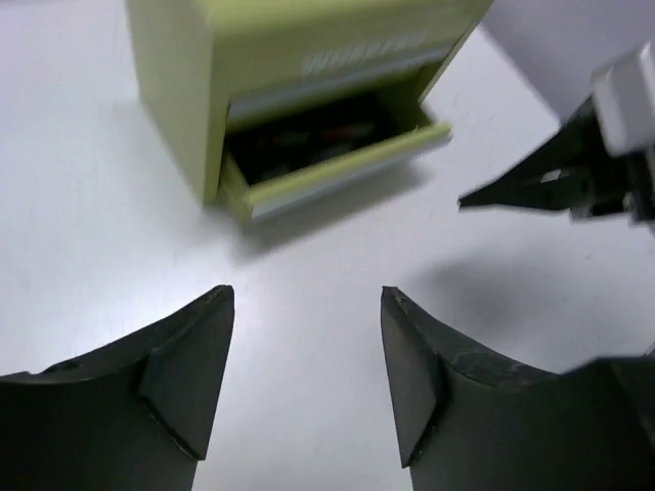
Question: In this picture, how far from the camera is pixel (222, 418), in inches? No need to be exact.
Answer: 13 inches

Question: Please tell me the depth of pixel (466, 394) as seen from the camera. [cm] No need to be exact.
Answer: 6 centimetres

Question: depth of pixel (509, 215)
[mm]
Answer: 514 millimetres

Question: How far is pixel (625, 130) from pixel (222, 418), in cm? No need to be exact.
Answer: 33 centimetres

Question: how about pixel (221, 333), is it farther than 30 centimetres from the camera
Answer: No

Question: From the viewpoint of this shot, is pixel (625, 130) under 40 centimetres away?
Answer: Yes

